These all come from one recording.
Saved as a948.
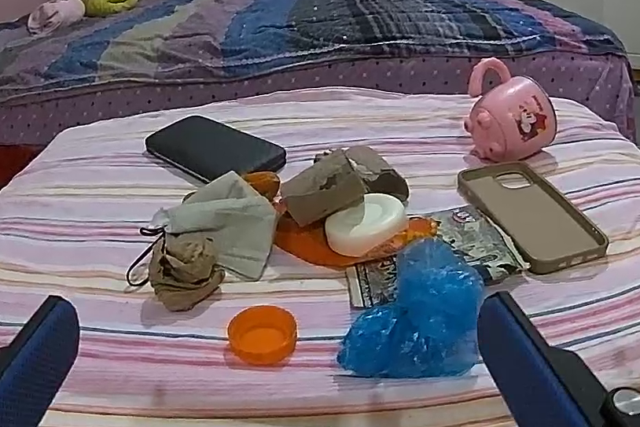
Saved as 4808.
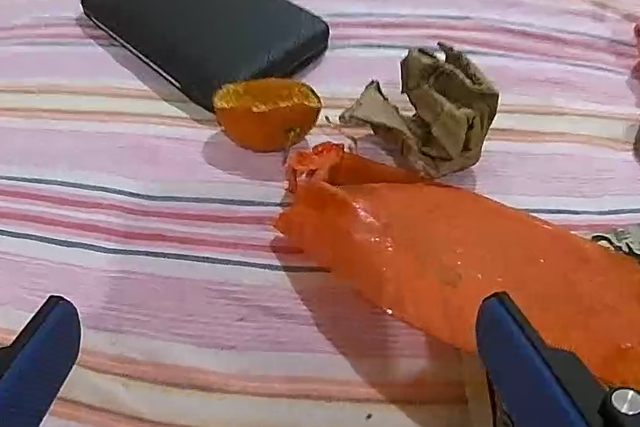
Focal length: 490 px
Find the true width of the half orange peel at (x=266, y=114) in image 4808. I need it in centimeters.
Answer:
approximately 4.3 centimeters
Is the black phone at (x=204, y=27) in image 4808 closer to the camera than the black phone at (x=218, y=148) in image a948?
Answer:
yes
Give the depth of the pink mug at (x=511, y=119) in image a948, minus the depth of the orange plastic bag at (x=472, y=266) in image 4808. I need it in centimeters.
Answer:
28.5 centimeters
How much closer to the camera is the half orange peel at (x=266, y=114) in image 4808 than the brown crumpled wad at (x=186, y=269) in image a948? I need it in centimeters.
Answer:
11.1 centimeters
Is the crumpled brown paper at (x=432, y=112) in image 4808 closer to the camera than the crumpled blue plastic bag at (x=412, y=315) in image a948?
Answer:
yes
